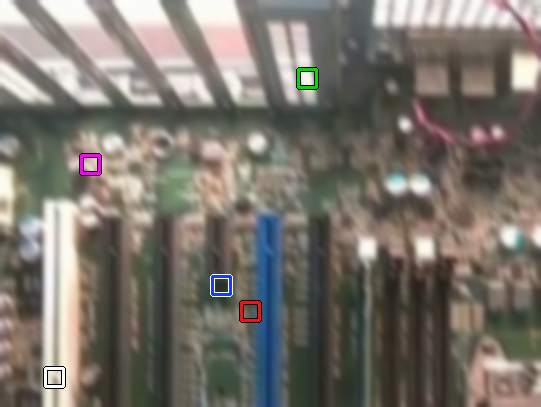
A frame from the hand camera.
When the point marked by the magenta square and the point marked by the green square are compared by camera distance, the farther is the point marked by the magenta square.
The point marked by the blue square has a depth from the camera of 32.7 centimeters.
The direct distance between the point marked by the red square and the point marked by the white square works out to 8.0 centimeters.
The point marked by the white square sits 31.3 centimeters from the camera.
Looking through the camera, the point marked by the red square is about 32.4 centimeters away.
